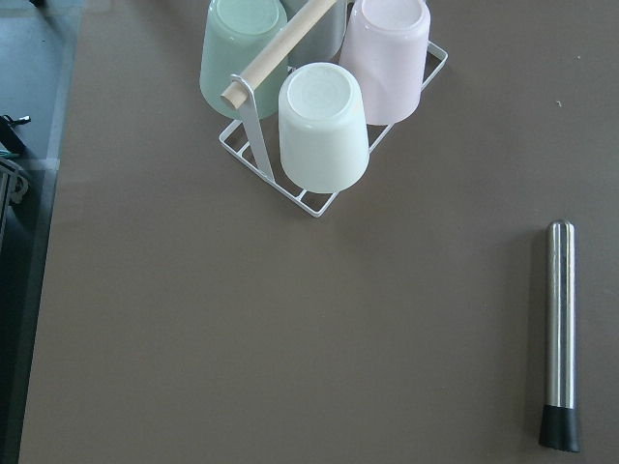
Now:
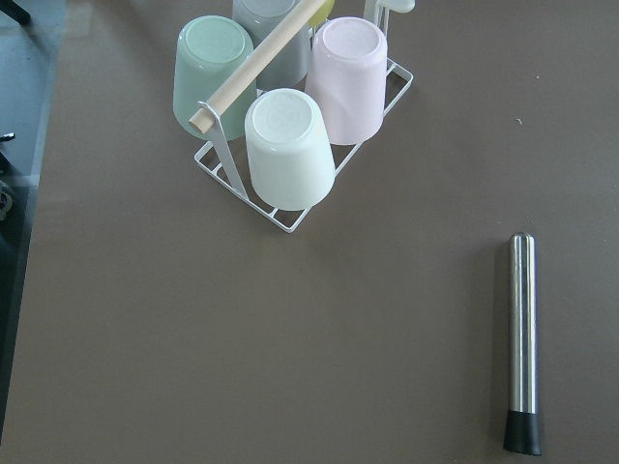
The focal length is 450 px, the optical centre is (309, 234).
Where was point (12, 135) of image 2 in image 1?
[27, 119]
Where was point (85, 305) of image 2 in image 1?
[107, 289]
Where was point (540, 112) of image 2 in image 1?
[581, 94]
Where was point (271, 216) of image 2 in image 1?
[298, 199]
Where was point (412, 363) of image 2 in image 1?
[444, 355]
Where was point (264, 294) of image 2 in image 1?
[290, 280]
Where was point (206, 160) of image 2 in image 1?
[231, 141]
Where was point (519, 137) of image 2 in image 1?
[559, 120]
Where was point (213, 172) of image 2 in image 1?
[238, 153]
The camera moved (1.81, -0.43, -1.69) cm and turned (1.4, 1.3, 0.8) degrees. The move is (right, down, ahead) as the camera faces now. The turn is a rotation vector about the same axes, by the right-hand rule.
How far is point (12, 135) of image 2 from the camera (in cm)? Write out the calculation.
In image 1: (27, 119)
Lens distortion: small
Without the rotation = (27, 119) rotated by (-1.4, -1.3, -0.8) degrees = (13, 133)
Parallax in y = 133 - 135 = -2 px, too small to triangulate
Depth ≈ 143.6 cm
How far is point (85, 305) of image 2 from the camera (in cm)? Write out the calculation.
In image 1: (107, 289)
Lens distortion: small
Without the rotation = (107, 289) rotated by (-1.4, -1.3, -0.8) degrees = (95, 304)
Parallax in x = 95 - 85 = 10 px
Pixels from centre = 95 - 309 = -214 px
Depth = (focal length · move right - pixels from centre · move ahead) / parallax = (450 · 1.81 - (-214) · (-1.69)) / 10 = (814.5 - 361.66) / 10 = 452.84 / 10 = 45.3 cm
